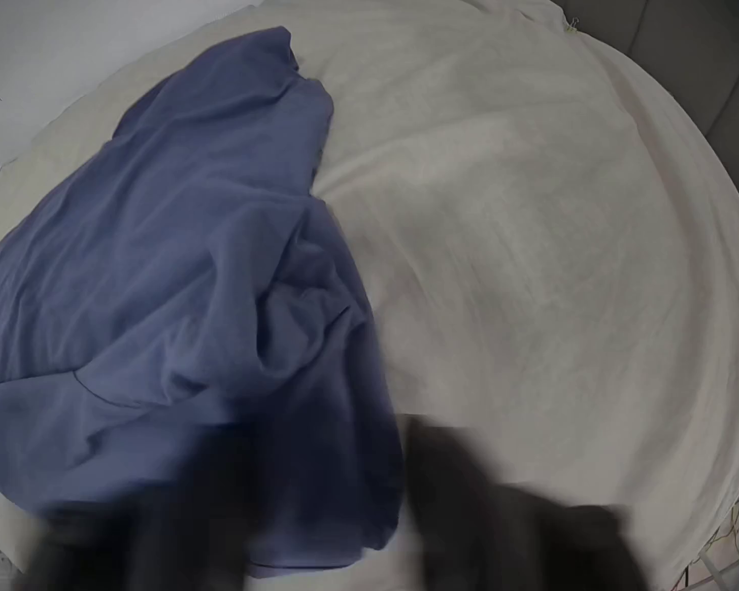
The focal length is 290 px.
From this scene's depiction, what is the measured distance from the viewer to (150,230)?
186 mm

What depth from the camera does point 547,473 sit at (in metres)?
0.10

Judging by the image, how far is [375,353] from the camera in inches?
5.84

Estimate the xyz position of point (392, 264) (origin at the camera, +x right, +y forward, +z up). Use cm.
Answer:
(1.2, 14.5, 1.6)

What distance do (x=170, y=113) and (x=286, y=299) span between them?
0.20m

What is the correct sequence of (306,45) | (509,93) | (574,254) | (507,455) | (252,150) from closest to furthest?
1. (507,455)
2. (574,254)
3. (252,150)
4. (509,93)
5. (306,45)

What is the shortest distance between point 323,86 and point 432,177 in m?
0.13

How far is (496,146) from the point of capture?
0.17 m

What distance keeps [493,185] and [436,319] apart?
9.2cm

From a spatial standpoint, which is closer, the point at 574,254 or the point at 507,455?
the point at 507,455

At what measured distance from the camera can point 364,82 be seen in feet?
0.66

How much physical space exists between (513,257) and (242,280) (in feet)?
0.48

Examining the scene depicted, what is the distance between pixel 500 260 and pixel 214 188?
20.5 centimetres

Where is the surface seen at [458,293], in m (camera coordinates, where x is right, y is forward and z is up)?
(0.044, 0.139, 0.001)

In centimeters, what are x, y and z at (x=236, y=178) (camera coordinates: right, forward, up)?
(-9.7, 18.7, 8.8)

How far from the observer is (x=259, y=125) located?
6.70 inches

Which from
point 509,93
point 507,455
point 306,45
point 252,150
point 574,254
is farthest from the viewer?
point 306,45

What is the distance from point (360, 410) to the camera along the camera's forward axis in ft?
0.51

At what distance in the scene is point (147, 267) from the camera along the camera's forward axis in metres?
0.17

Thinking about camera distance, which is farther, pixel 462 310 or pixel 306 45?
pixel 306 45

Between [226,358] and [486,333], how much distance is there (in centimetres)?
13.1

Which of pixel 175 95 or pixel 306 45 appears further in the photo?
pixel 306 45

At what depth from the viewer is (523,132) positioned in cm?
17.1
